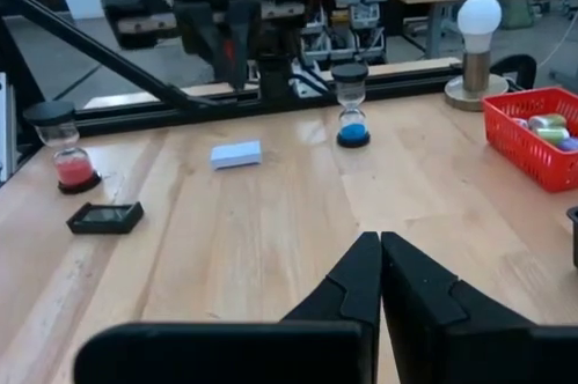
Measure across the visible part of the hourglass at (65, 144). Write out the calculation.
Physical size ≈ 10.8 cm
Edge pixels: (44, 101), (87, 190)
Size in the image = √((87 - 44)² + (190 - 101)²) = 99 px
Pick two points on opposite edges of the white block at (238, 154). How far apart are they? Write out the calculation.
Physical size ≈ 6.0 cm
Edge pixels: (211, 158), (259, 151)
Size in the image = √((259 - 211)² + (158 - 151)²) = 49 px
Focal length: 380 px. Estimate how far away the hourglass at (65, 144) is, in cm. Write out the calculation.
Depth = focal length · physical size / size in the image = 380 · 10.8 / 99 = 41.5 cm
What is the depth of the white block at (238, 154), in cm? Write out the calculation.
Depth = focal length · physical size / size in the image = 380 · 6.0 / 49 = 46.5 cm
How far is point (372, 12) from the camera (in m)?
2.051
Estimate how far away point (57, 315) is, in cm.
29.8
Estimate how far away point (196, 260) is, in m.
0.341
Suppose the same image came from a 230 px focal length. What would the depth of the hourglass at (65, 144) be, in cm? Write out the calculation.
Depth = focal length · physical size / size in the image = 230 · 10.8 / 99 = 25.1 cm
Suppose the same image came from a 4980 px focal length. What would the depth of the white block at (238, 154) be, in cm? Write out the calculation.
Depth = focal length · physical size / size in the image = 4980 · 6.0 / 49 = 609.8 cm
